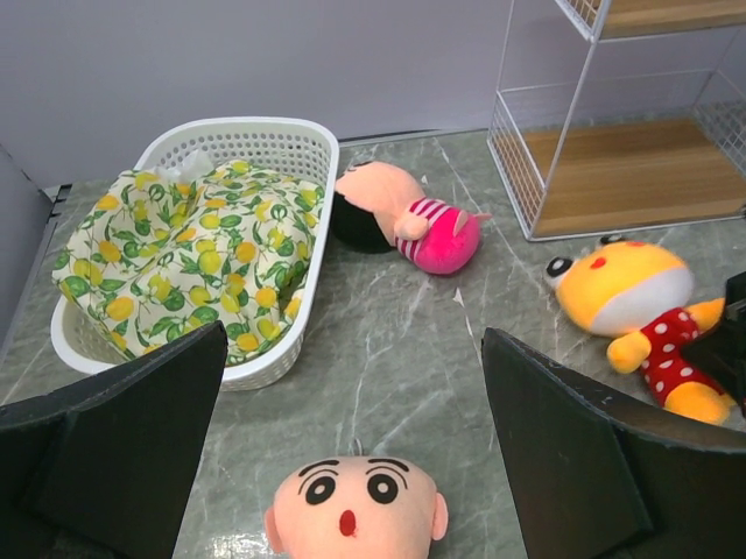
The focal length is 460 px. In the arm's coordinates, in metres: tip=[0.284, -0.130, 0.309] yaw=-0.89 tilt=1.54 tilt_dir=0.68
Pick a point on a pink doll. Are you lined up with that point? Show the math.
Pink doll: at (353, 507)
Spot straight below the gripper: (369, 492)
Offset right in the picture ≈ -0.010 m
Offset up in the picture ≈ -0.010 m
Picture right, in the arm's axes = (cos(yaw), sin(yaw)) = (cos(-0.89), sin(-0.89)) = (0.629, -0.777)
Picture up, in the arm's axes = (-sin(yaw), cos(yaw)) = (0.777, 0.629)
Move = offset right · picture right + offset up · picture up = -0.010 · (0.629, -0.777) + (-0.010) · (0.777, 0.629) = (-0.014, 0.001) m
New position = tip + move = (0.284, -0.130) + (-0.014, 0.001) = (0.270, -0.129) m
Distance to move = √((-0.014)² + 0.001²) = 0.014 m
Lined up (within 0.02 m)? 0.014 < 0.02, so yes
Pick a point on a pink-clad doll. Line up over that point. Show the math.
Pink-clad doll: at (381, 214)
Spot straight below the gripper: (369, 492)
Offset right in the picture ≈ 0.008 m
Offset up in the picture ≈ 0.280 m
Picture right, in the arm's axes = (cos(yaw), sin(yaw)) = (cos(-0.89), sin(-0.89)) = (0.629, -0.777)
Picture up, in the arm's axes = (-sin(yaw), cos(yaw)) = (0.777, 0.629)
Move = offset right · picture right + offset up · picture up = 0.008 · (0.629, -0.777) + 0.280 · (0.777, 0.629) = (0.223, 0.170) m
New position = tip + move = (0.284, -0.130) + (0.223, 0.170) = (0.507, 0.040) m
Distance to move = √(0.223² + 0.170²) = 0.280 m
Already lined up (within 0.02 m)? 0.280 ≥ 0.02, so no
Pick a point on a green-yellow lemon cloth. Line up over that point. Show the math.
Green-yellow lemon cloth: at (167, 259)
Spot straight below the gripper: (369, 492)
Offset right in the picture ≈ -0.197 m
Offset up in the picture ≈ 0.206 m
Picture right, in the arm's axes = (cos(yaw), sin(yaw)) = (cos(-0.89), sin(-0.89)) = (0.629, -0.777)
Picture up, in the arm's axes = (-sin(yaw), cos(yaw)) = (0.777, 0.629)
Move = offset right · picture right + offset up · picture up = -0.197 · (0.629, -0.777) + 0.206 · (0.777, 0.629) = (0.036, 0.283) m
New position = tip + move = (0.284, -0.130) + (0.036, 0.283) = (0.320, 0.153) m
Distance to move = √(0.036² + 0.283²) = 0.285 m
Already lined up (within 0.02 m)? 0.285 ≥ 0.02, so no
